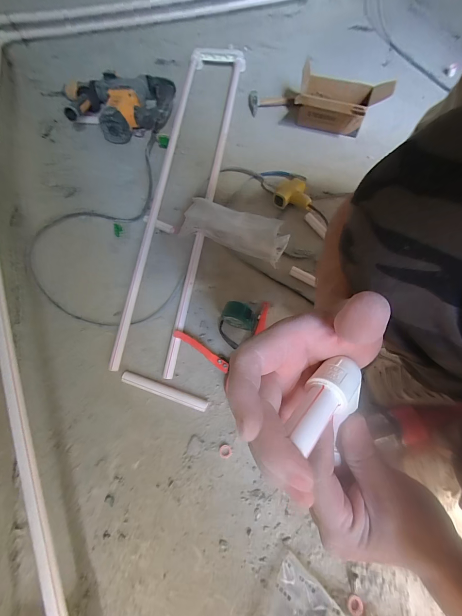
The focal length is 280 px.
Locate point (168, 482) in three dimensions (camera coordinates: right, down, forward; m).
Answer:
(-0.106, 0.297, 0.473)

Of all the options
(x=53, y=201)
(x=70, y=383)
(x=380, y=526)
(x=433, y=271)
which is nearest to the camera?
(x=433, y=271)

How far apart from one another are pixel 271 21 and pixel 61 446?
4.669 ft

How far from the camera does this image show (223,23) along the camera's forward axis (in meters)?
0.992

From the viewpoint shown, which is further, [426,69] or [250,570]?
[426,69]

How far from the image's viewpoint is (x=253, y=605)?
40.4cm

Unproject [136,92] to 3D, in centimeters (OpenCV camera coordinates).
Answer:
(-29.3, -67.0, 86.3)

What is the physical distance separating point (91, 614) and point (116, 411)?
0.905 feet

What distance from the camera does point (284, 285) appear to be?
0.610m

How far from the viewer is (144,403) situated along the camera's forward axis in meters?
0.529

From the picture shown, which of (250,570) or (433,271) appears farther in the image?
(250,570)

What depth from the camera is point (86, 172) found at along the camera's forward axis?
81.1 cm

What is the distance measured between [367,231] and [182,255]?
54.6 cm

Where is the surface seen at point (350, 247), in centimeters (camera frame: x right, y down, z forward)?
(8.4, -4.2, 19.5)

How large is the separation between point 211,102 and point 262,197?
0.453 m

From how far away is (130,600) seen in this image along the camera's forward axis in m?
0.406

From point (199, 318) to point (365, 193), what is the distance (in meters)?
0.455

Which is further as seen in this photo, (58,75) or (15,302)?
(58,75)

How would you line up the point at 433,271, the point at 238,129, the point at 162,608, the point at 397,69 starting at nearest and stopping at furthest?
the point at 433,271 < the point at 162,608 < the point at 238,129 < the point at 397,69

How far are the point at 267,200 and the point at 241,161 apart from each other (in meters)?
0.157

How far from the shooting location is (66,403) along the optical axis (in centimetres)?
52.9

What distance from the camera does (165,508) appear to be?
0.458 metres

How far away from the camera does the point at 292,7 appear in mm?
966
